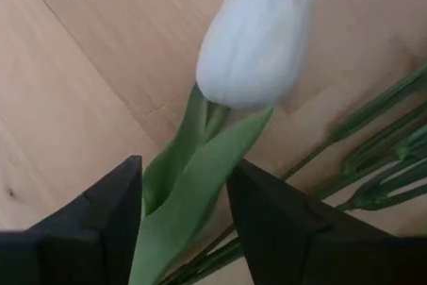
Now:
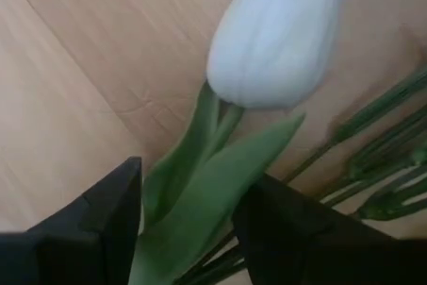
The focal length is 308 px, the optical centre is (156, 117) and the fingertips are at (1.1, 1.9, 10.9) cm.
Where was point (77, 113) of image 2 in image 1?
[98, 115]
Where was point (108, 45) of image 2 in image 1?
[125, 53]
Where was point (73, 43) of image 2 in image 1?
[94, 53]
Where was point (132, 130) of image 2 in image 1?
[147, 130]
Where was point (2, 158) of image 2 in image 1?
[29, 155]
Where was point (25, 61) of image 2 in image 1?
[52, 69]
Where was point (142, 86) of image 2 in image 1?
[156, 91]
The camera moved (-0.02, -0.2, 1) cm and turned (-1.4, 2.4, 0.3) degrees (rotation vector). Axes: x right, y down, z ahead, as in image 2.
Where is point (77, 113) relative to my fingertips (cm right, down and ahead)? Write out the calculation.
In image 1: (98, 115)
Lens distortion: small
Without the rotation = (98, 115) rotated by (1.4, -2.4, -0.3) degrees = (84, 108)
Disparity in x = 84 - 77 = 7 px, too small to triangulate
Depth by eye ≈ 10.1 cm
Right of the camera = (x - centre x) · depth / focal length = (77 - 156) · 10.1 / 308 = -2.6 cm
Down from the camera = (y - centre y) · depth / focal length = (113 - 117) · 10.1 / 308 = -0.1 cm
Offset = (right, down, depth) - fingertips = (-2.6, -0.1, 10.1) - (1.1, 1.9, 10.9) = (-3.7, -2.0, -0.8) cm
Between the fingers? no
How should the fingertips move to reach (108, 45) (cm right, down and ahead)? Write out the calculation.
In image 1: (125, 53)
Lens distortion: small
Without the rotation = (125, 53) rotated by (1.4, -2.4, -0.3) degrees = (111, 45)
Disparity in x = 111 - 108 = 3 px, too small to triangulate
Depth by eye ≈ 9.7 cm
Right of the camera = (x - centre x) · depth / focal length = (108 - 156) · 9.7 / 308 = -1.5 cm
Down from the camera = (y - centre y) · depth / focal length = (45 - 117) · 9.7 / 308 = -2.3 cm
Offset = (right, down, depth) - fingertips = (-1.5, -2.3, 9.7) - (1.1, 1.9, 10.9) = (-2.6, -4.2, -1.2) cm
Between the fingers? no
